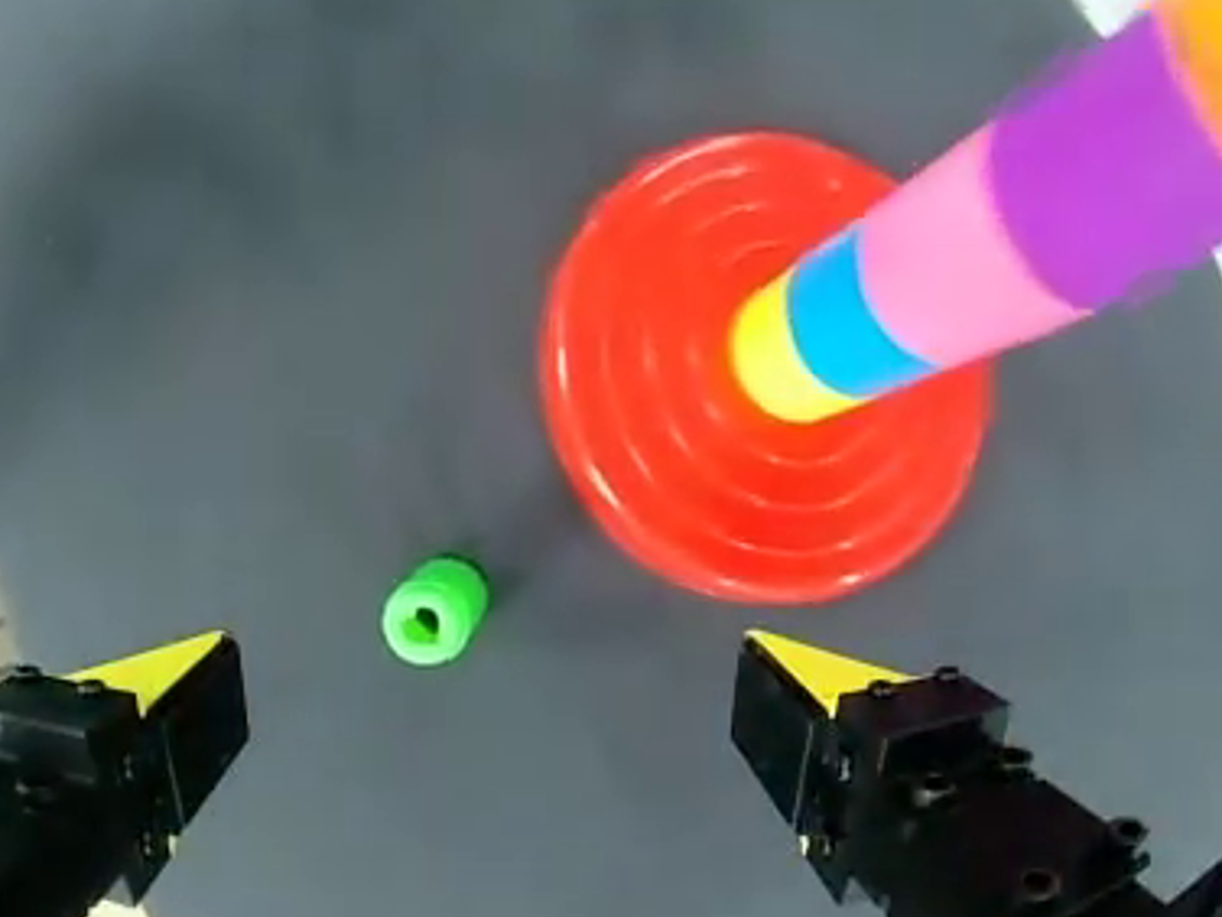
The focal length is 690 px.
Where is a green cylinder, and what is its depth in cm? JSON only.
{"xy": [440, 609], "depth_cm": 18.1}
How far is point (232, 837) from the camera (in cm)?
22.5
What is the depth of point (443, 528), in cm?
23.6
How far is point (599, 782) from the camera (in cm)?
22.0
